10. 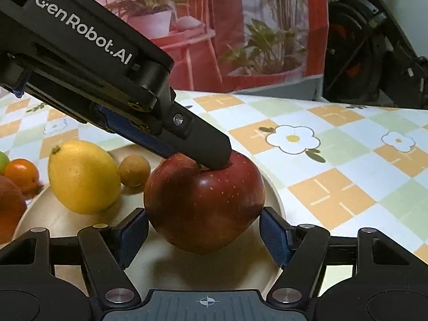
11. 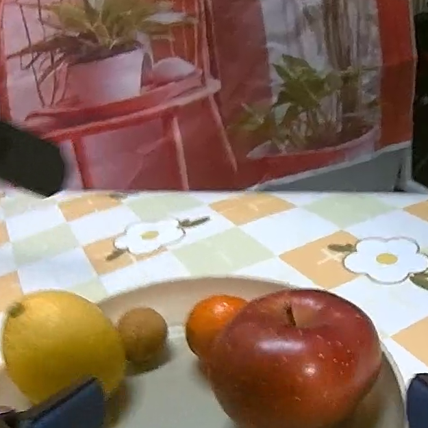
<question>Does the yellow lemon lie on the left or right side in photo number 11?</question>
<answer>left</answer>
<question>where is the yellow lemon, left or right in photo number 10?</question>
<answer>left</answer>
